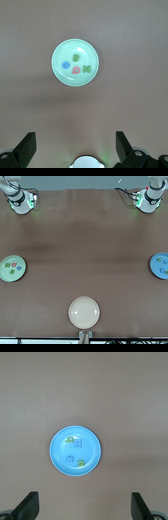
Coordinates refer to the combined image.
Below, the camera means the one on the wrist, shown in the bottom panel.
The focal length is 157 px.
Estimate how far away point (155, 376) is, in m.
0.62
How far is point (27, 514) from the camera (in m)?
0.13
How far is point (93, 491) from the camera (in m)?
0.66
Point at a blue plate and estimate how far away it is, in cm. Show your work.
Position in the image: (57, 460)
Opposite edges: (49, 450), (101, 450)
Apparent size = 101 - 49 = 52 px
Physical size ≈ 20.2 cm
Depth = focal length × physical size / apparent size = 157 × 20.2 / 52 = 61.0 cm
